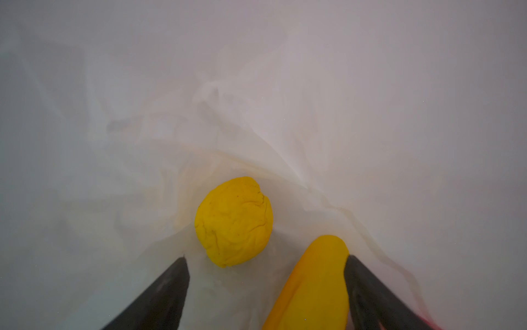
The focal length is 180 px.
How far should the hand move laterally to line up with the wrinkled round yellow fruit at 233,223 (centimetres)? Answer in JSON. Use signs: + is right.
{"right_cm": -2.6}
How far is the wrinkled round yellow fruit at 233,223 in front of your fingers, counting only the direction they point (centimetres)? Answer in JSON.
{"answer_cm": 5.2}
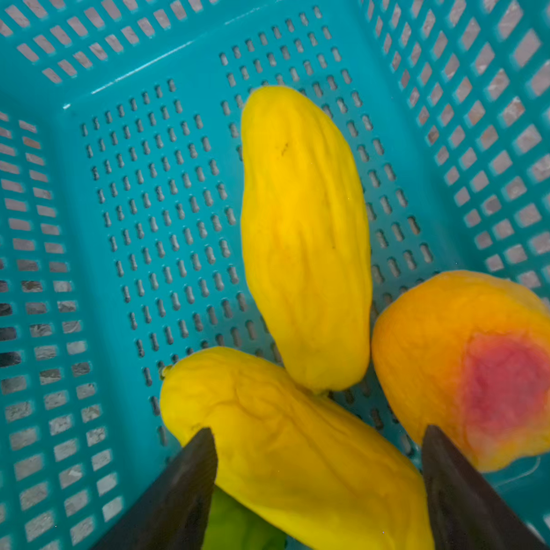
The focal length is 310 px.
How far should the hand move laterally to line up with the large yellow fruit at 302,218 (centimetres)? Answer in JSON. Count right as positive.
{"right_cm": -0.5}
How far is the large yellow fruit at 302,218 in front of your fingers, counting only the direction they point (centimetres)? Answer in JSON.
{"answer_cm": 5.8}
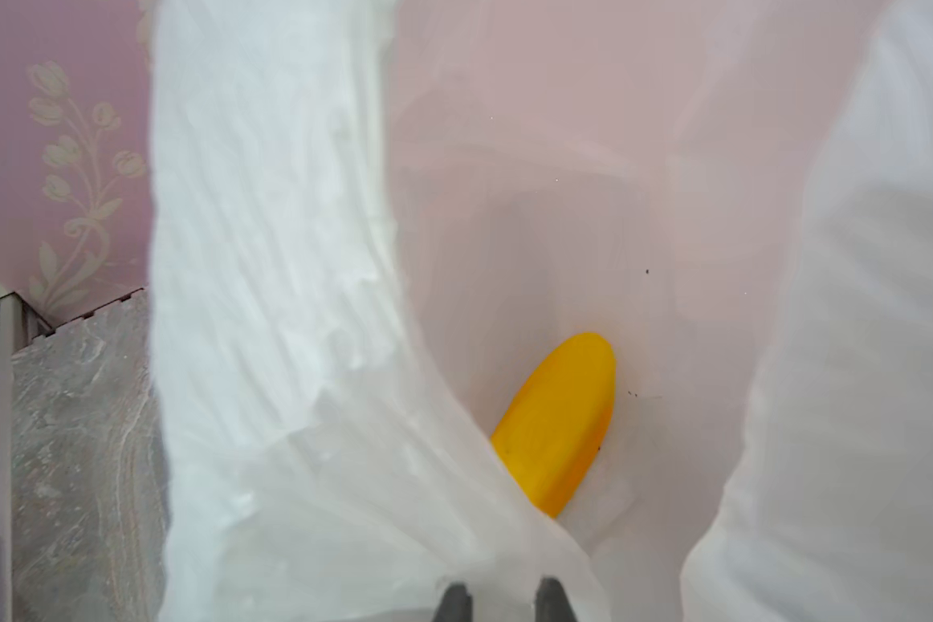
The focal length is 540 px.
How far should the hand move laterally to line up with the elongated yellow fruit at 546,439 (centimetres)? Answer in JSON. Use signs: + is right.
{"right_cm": 2.6}
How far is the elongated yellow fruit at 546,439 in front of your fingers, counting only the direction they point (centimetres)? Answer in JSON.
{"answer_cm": 16.8}
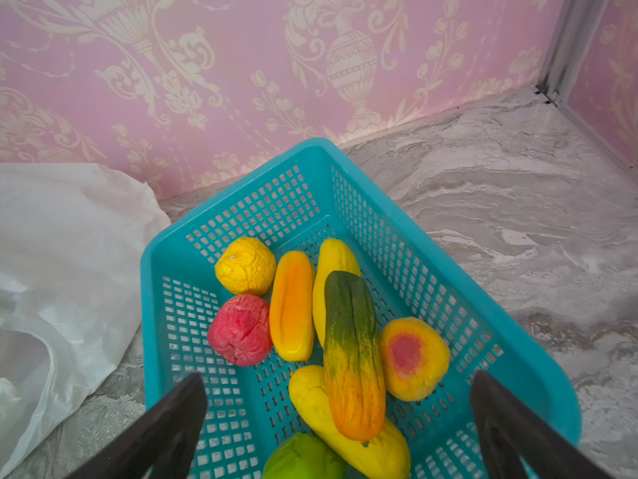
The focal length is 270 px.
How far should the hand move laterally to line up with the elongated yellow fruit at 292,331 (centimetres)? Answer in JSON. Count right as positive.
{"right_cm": -4.6}
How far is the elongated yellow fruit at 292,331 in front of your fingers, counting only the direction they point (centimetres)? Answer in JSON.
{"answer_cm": 15.0}
